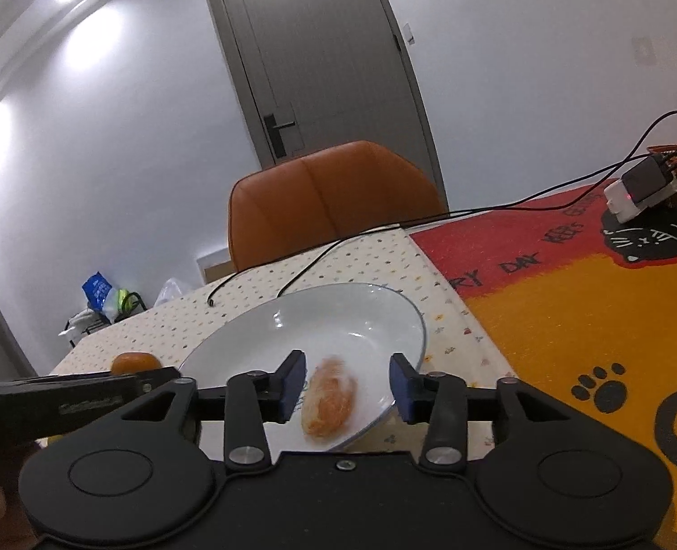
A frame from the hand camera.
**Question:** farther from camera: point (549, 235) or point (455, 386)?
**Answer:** Point (549, 235)

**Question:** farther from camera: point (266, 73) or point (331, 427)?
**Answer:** Point (266, 73)

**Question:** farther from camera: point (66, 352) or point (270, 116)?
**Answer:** Point (66, 352)

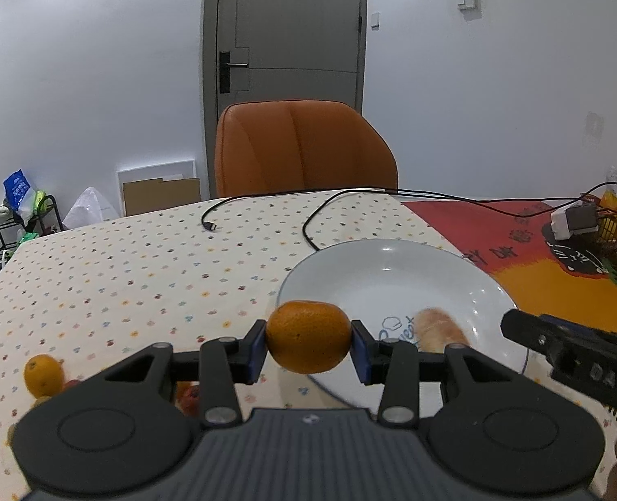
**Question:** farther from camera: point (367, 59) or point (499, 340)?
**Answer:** Point (367, 59)

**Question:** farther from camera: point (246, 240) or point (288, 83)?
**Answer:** Point (288, 83)

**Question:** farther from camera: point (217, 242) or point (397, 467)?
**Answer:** Point (217, 242)

